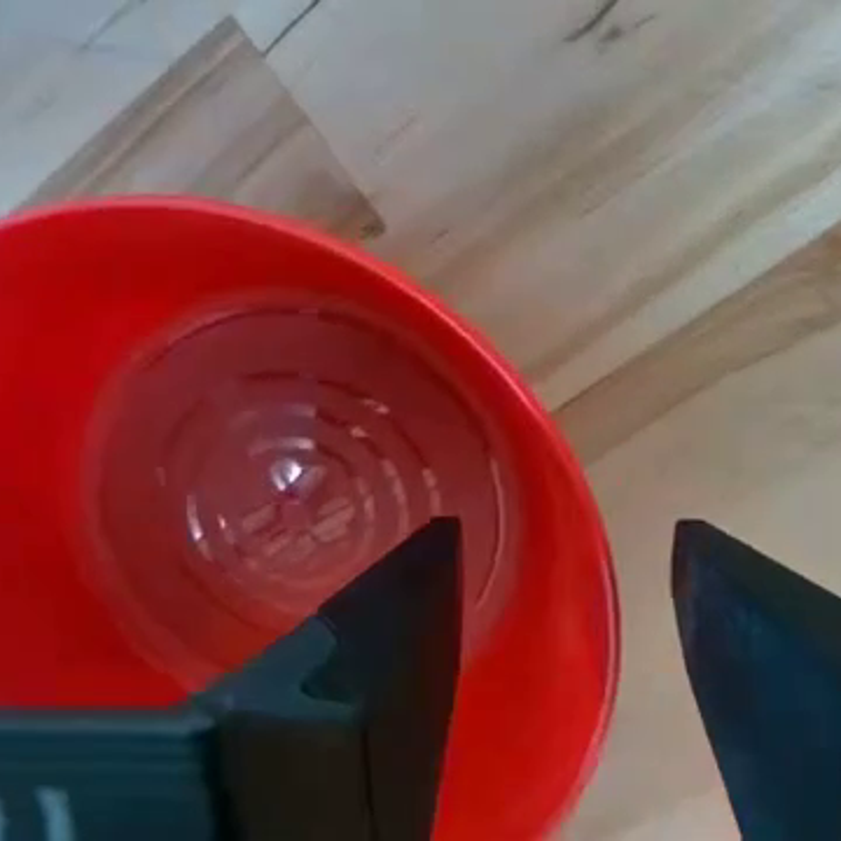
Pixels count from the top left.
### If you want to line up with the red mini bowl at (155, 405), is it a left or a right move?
Left.

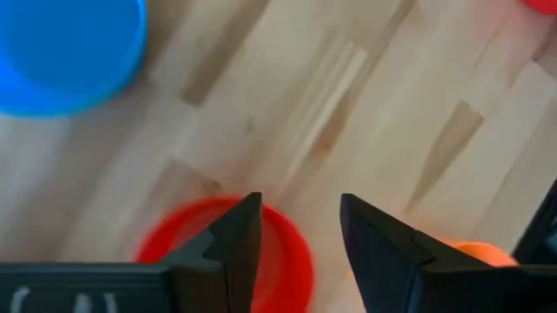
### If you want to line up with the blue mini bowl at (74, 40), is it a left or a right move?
Left.

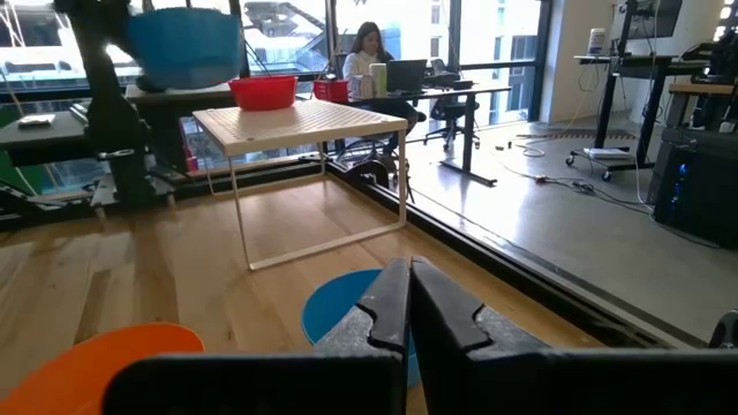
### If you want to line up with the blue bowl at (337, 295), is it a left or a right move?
Left.

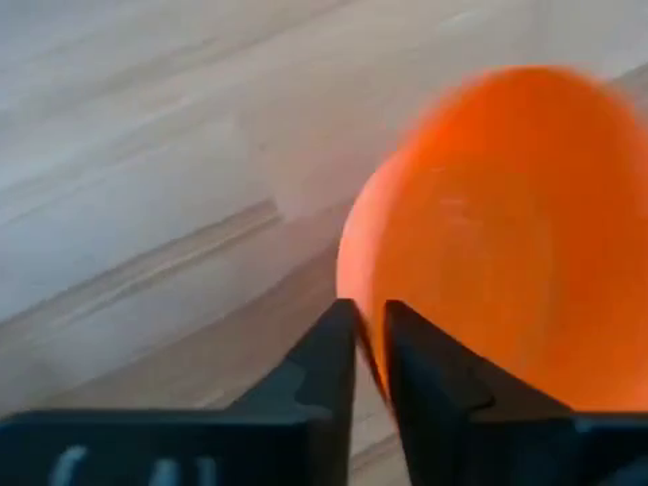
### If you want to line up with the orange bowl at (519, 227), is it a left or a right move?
Right.

